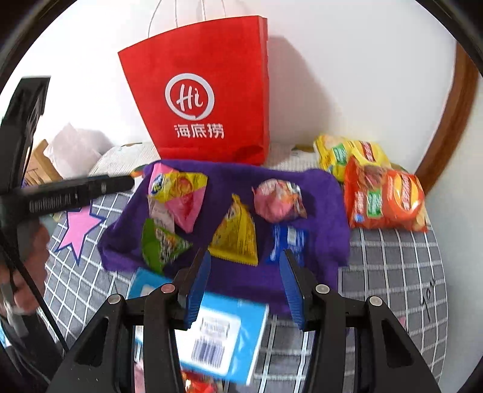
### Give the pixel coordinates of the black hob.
not in the image

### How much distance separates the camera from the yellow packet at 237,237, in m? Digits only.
0.230

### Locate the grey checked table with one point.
392,272

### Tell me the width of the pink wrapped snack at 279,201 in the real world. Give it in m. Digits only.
0.066

